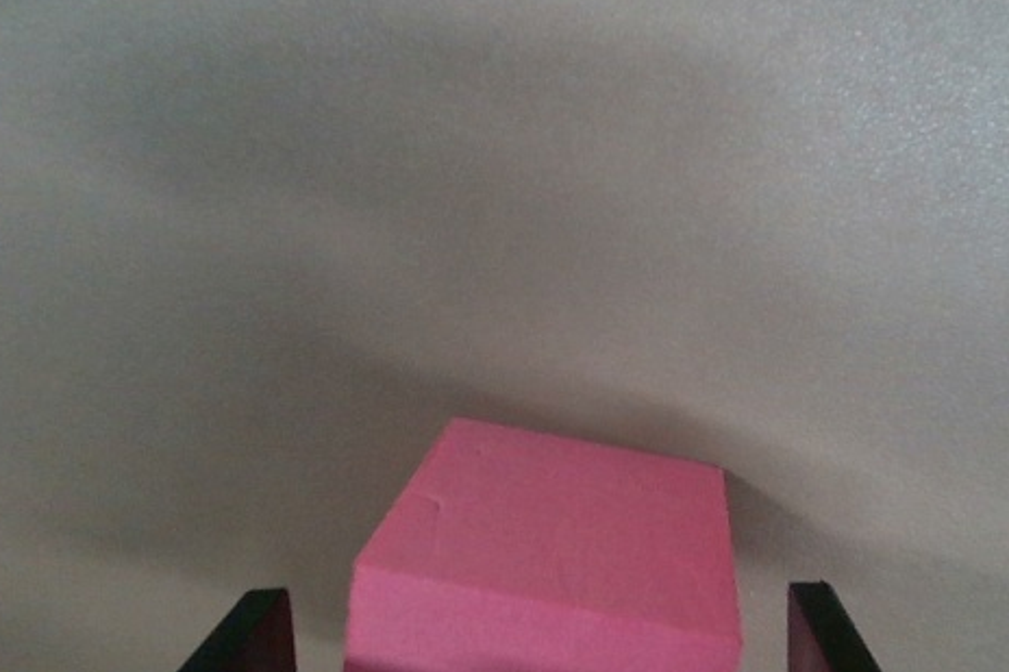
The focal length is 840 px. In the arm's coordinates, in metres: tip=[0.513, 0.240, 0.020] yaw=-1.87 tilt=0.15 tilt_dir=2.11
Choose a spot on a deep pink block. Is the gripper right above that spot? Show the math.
Deep pink block: pixel (546, 625)
Where the gripper would land: (543, 596)
Gap right in the image: about 0.007 m
Gap up in the image: about 0.021 m (as if seen from straight overhead; perspective puts the point's pixel below the landing spot)
Image right, in the arm's axes = (cos(yaw), sin(yaw)) = (cos(-1.87), sin(-1.87)) = (-0.295, -0.956)
Image up, in the arm's axes = (-sin(yaw), cos(yaw)) = (0.956, -0.295)
Move = gap right * image right + gap up * image up = 0.007 * (-0.295, -0.956) + 0.021 * (0.956, -0.295) = (0.018, -0.013) m
Target = tip + move = (0.513, 0.240) + (0.018, -0.013) = (0.531, 0.227) m
Length of the move = sqrt(0.018^2 + (-0.013)^2) = 0.022 m
Lined up (within 0.02 m)? 0.022 >= 0.02, so no
